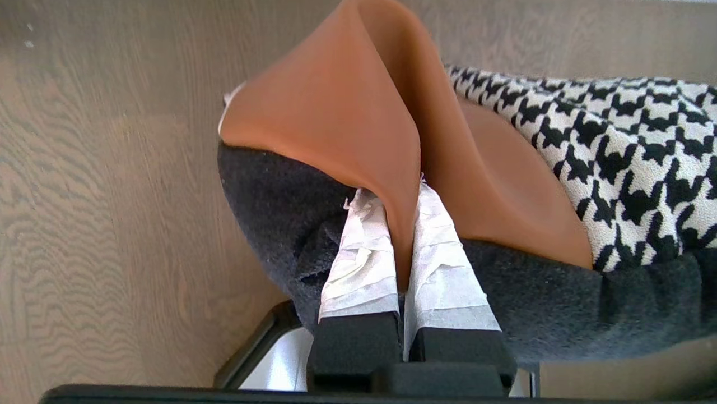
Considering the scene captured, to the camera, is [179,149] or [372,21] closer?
[372,21]

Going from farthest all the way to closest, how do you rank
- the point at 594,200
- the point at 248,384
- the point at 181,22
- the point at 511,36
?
the point at 511,36 → the point at 181,22 → the point at 248,384 → the point at 594,200

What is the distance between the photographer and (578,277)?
14.5 cm

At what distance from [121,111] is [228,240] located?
274 millimetres

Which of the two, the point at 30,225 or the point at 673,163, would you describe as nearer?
the point at 673,163

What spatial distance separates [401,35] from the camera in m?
0.141

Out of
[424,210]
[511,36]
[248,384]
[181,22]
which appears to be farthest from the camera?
[511,36]

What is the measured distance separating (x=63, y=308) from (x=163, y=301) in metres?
0.149

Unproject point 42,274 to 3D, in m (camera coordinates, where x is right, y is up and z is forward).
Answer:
(-0.510, -0.109, 0.583)

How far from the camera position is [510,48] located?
2.840 feet

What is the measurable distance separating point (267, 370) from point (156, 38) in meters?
0.536

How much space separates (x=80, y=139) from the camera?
0.570 metres

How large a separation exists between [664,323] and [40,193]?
749mm

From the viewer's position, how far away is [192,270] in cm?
66.4

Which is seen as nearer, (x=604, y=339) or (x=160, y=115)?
(x=604, y=339)

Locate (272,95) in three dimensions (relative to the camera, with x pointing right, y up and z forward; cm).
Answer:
(-3.5, 4.5, 14.9)

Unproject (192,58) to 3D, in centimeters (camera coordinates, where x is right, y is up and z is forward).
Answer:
(-27.8, 24.9, 60.7)

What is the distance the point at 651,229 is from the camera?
156 millimetres

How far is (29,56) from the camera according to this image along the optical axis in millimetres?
530

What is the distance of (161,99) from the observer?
600mm

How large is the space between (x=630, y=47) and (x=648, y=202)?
0.970 m

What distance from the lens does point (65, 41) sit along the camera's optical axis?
54.1 centimetres
